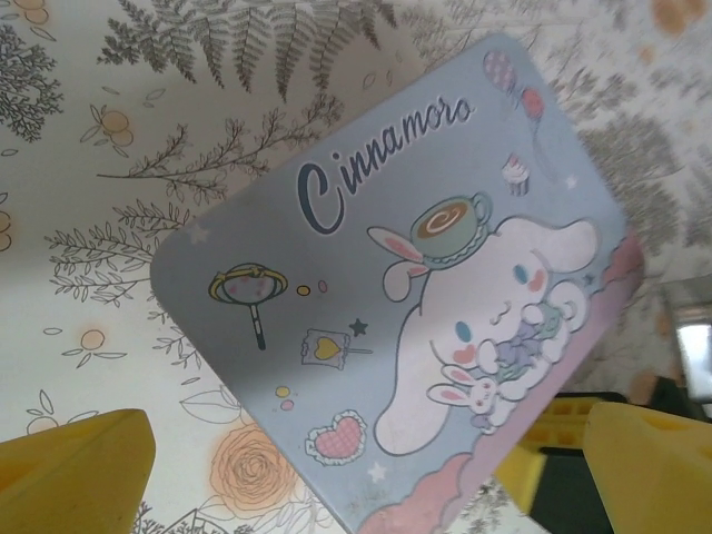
**Question:** is point (x=523, y=231) further away than 41 centimeters from cam
A) Yes
B) No
**Answer:** B)

**Question:** depth check: point (x=90, y=224) vs point (x=169, y=239), which is farther
A) point (x=169, y=239)
B) point (x=90, y=224)
**Answer:** B)

**Question:** Estimate depth: point (x=528, y=294).
A) 10.9 centimeters
B) 16.6 centimeters
C) 25.2 centimeters
D) 38.3 centimeters
**Answer:** B)

**Question:** Point (x=52, y=61) or point (x=634, y=165): which one is farther away from the camera?
A) point (x=52, y=61)
B) point (x=634, y=165)
**Answer:** B)

